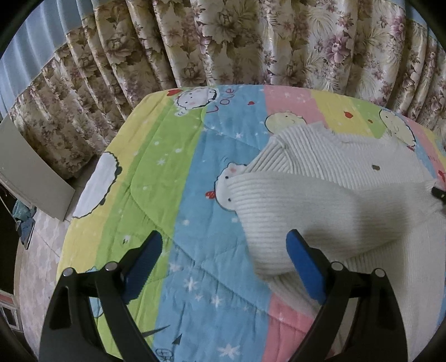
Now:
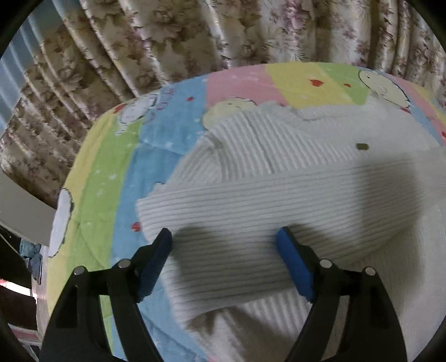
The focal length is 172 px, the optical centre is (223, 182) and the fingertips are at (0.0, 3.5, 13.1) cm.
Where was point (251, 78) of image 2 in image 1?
[300, 99]
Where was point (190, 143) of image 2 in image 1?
[258, 139]
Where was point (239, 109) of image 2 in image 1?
[294, 123]
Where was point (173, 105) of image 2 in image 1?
[235, 103]
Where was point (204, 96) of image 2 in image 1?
[264, 103]
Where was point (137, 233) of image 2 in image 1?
[211, 201]
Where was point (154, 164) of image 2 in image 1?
[227, 148]
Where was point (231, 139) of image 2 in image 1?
[293, 143]
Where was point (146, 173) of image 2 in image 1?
[219, 153]
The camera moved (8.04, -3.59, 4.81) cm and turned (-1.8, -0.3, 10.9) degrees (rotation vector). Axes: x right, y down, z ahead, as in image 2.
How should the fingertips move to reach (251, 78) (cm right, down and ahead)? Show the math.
Same point in image 1: (300, 99)
Lens distortion: too large to triangulate
Depth ≈ 25.2 cm
Right of the camera ≈ 4.8 cm
Down from the camera ≈ -17.8 cm
From the fingertips = (right, down, depth) − fingertips = (4.8, -17.8, 25.2) − (0.0, 3.5, 13.1) = (4.8, -21.3, 12.1) cm
Is that point where the fingertips would close? no
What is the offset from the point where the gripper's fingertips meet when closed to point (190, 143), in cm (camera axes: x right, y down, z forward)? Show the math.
Same point in image 1: (258, 139)
Lens distortion: small
With the camera's turn undone = (258, 139) rotated by (1.8, 0.3, -10.9) degrees = (250, 127)
Disparity in x = 250 − 190 = 60 px
Pixels from centre = 250 − 223 = 27 px
Depth = (focal length × move right − pixels from centre × move ahead) / disparity = (172 × 8.04 − 27 × 4.81) / 60 = (1382.88 − 129.87) / 60 = 1253.01 / 60 = 20.9 cm
Right of the camera ≈ -4.0 cm
Down from the camera ≈ -4.9 cm
From the fingertips = (right, down, depth) − fingertips = (-4.0, -4.9, 20.9) − (0.0, 3.5, 13.1) = (-4.0, -8.4, 7.8) cm
Is that point where the fingertips would close? no
